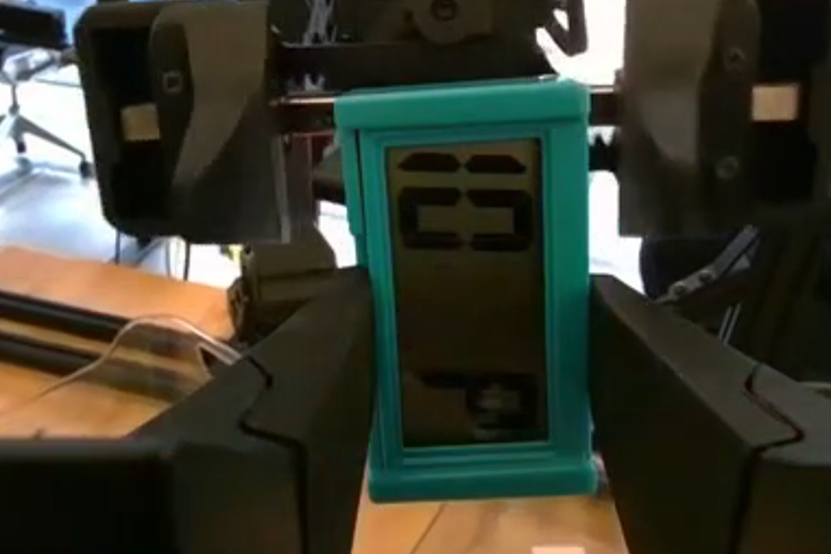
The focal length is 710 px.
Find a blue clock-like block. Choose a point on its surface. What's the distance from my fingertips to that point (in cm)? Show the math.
Where the fingertips would meet: pixel (475, 302), depth ≈ 11.0 cm
Blue clock-like block: pixel (507, 110), depth ≈ 9.8 cm
Ahead = object depth − fingertip depth = 9.8 − 11.0 = -1.2 cm
Right of the fingertips ≈ 0.3 cm
Down from the fingertips ≈ -2.9 cm
Straight-line distance = √(ahead² + right² + down²) = √((-1.2)² + 0.3² + (-2.9)²) = 3.2 cm
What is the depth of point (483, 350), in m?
0.105
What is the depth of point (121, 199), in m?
0.187
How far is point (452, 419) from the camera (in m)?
0.107
